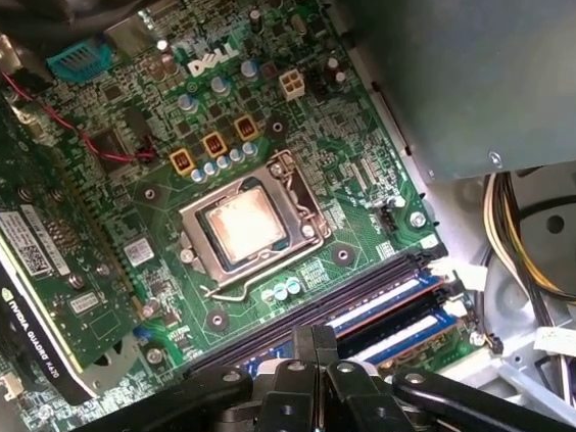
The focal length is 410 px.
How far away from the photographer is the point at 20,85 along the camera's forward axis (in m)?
0.197

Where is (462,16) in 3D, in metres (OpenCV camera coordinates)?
(0.054, -0.062, 0.128)

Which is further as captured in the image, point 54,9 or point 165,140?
point 165,140

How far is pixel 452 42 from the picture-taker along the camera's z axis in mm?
139

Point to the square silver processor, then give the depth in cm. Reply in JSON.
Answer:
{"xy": [244, 222], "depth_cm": 20.6}

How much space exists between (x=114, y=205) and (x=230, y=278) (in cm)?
7.2

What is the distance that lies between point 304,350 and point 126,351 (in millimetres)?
88

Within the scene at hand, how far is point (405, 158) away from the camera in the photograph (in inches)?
8.74

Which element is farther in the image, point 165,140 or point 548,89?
point 165,140

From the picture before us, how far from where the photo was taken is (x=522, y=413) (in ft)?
0.300

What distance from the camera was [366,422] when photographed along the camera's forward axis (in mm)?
85

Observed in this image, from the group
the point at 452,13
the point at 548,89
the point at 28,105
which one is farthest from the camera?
the point at 28,105

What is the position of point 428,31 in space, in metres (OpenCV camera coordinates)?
(0.051, -0.067, 0.149)

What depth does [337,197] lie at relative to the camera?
0.213 m

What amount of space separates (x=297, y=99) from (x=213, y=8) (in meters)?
0.063

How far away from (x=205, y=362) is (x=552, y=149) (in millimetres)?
177

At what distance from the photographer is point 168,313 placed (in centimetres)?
21.1

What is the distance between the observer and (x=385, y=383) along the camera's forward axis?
4.47 inches

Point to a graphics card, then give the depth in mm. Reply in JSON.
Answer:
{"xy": [25, 257], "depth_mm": 142}
